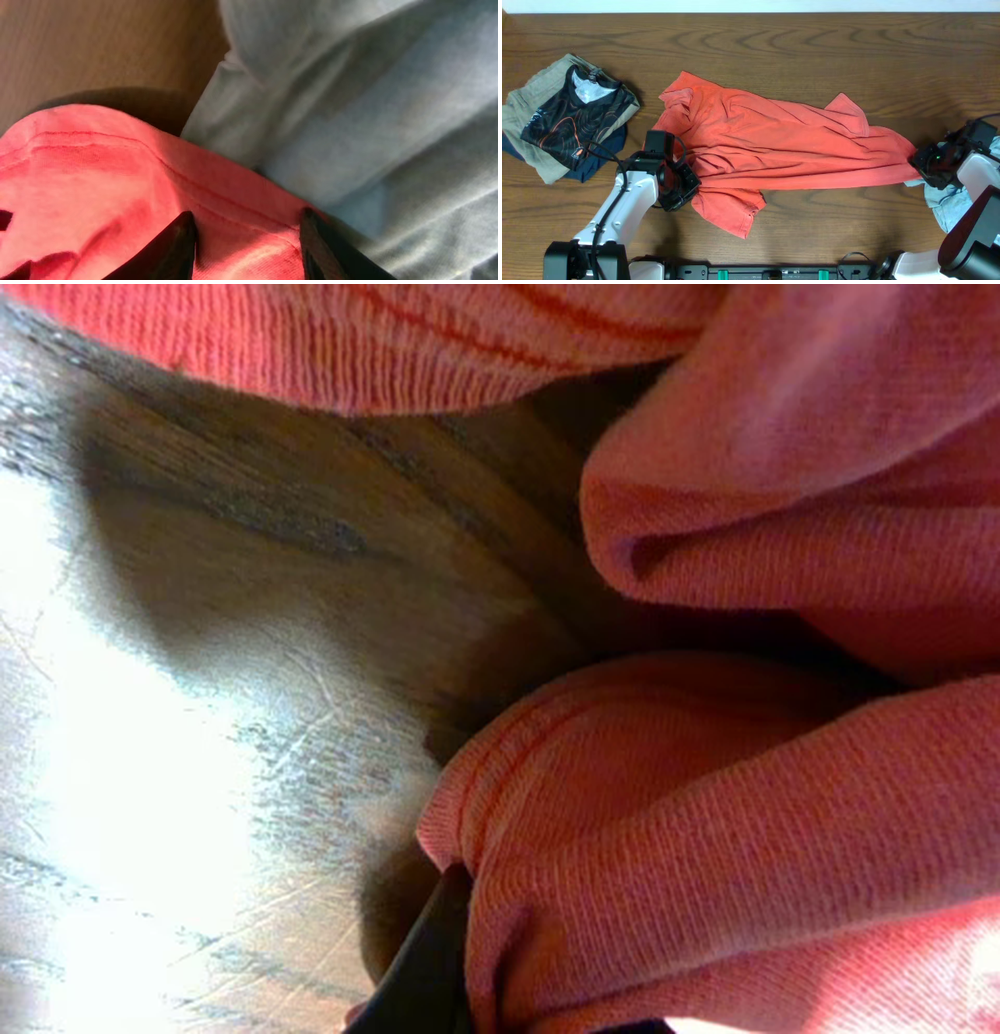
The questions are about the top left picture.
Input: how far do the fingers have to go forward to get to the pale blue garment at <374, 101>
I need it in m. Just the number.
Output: 0.008
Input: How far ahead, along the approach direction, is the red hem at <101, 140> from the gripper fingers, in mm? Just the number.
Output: 32
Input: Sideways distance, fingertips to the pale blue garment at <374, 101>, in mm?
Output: right: 41
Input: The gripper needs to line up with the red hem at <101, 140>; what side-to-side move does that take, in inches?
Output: left: 2.6
